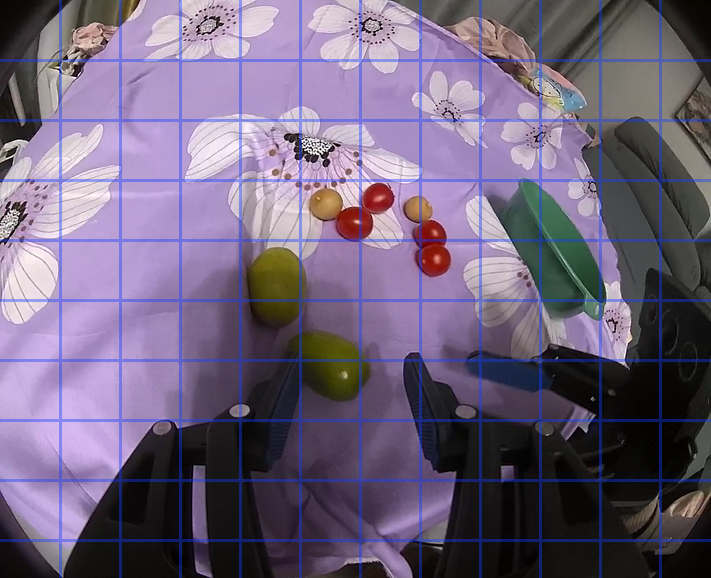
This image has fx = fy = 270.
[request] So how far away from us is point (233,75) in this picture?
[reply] 11.0 inches.
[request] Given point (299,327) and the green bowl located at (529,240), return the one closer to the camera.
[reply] Point (299,327).
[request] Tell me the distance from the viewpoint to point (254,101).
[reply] 10.4 inches.
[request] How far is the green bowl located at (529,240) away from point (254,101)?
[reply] 14.4 inches.
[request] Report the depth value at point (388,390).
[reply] 6.5 inches.
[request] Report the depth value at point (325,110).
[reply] 12.2 inches.
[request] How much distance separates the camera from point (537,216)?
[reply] 9.4 inches.
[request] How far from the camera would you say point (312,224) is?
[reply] 8.2 inches.
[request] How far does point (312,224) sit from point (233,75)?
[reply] 12.4 inches.
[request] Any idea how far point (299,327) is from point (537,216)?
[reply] 10.3 inches.
